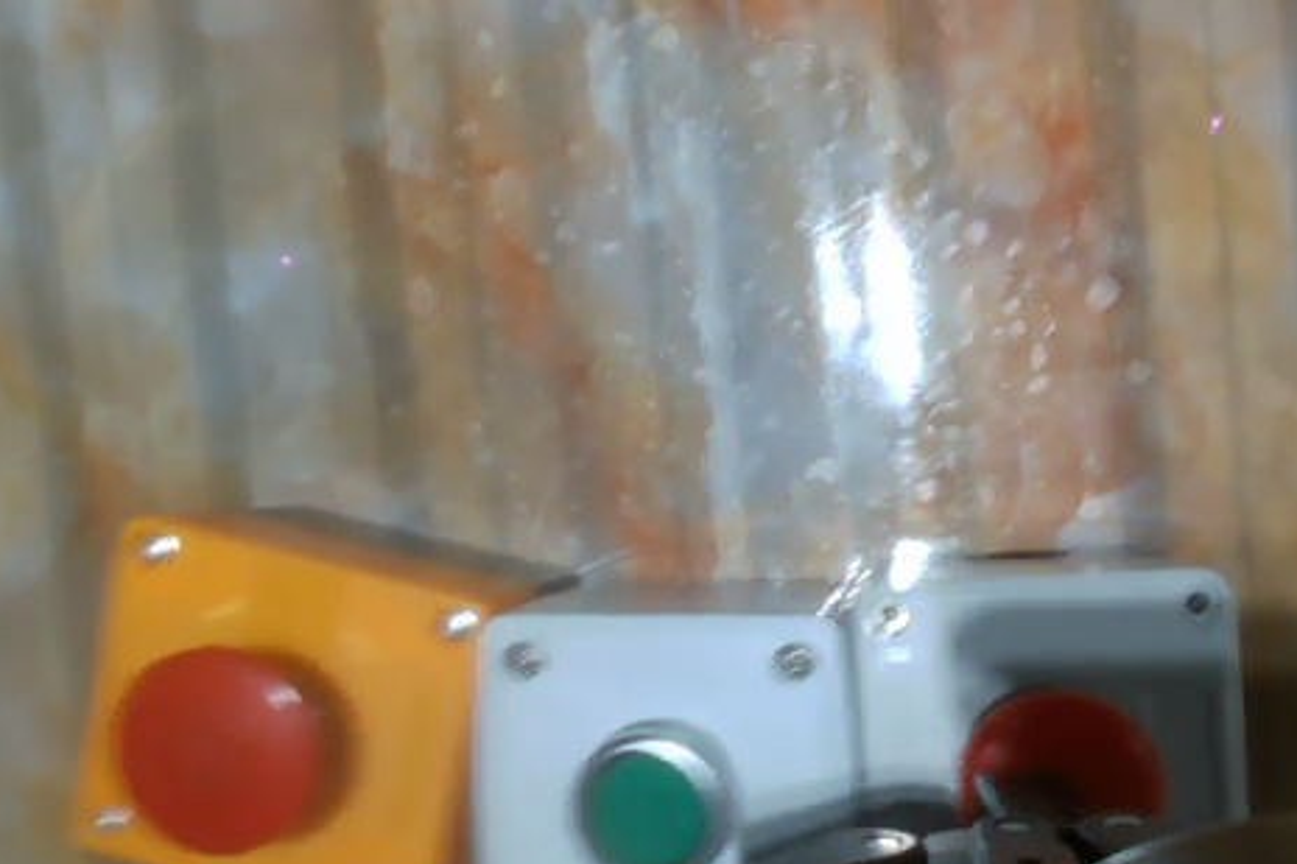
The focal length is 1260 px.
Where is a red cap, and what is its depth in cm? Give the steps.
Location: (219, 722)
Endpoints: (118, 752), (328, 752)
Size in pixels = 328 - 118 = 210 px
Actual size ≈ 3.8 cm
Distance = focal length × actual size / size in pixels = 1260 × 3.8 / 210 = 22.8 cm
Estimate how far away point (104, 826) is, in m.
0.265
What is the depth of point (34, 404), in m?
0.328
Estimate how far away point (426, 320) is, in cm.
31.7
